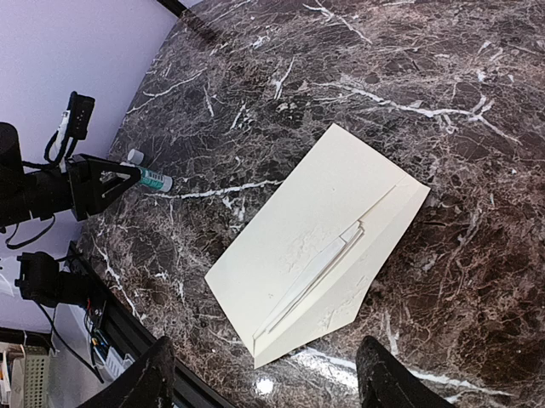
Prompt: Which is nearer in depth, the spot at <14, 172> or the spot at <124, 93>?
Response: The spot at <14, 172>.

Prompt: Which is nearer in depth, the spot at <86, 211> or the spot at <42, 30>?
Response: The spot at <86, 211>.

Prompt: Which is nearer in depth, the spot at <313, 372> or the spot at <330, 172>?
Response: The spot at <313, 372>.

